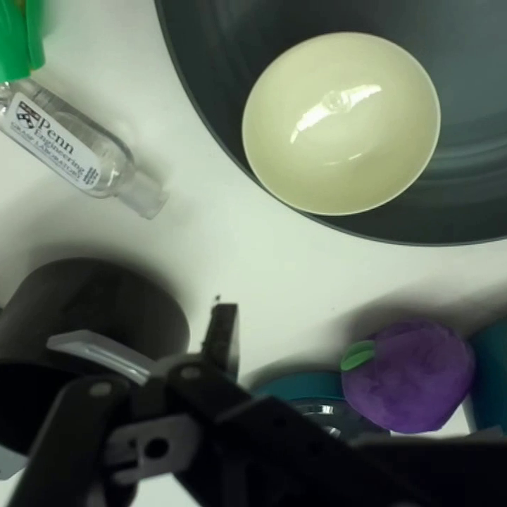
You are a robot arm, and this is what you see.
Between the cream bowl and the purple toy fruit, the one lying at greater depth is the purple toy fruit.
The true width of the cream bowl is 8.2 centimetres.
